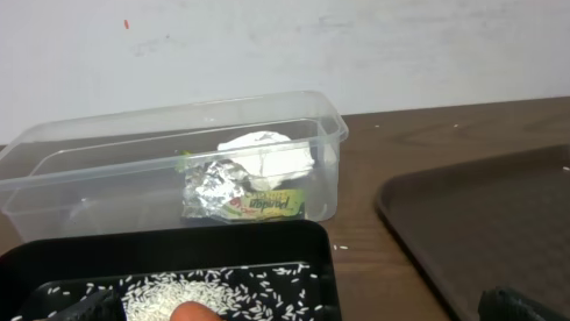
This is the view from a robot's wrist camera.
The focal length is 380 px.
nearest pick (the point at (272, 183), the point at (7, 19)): The point at (272, 183)
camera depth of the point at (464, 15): 55.5 cm
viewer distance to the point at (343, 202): 41.0 cm
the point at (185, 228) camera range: 32.7 cm
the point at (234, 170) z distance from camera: 32.9 cm
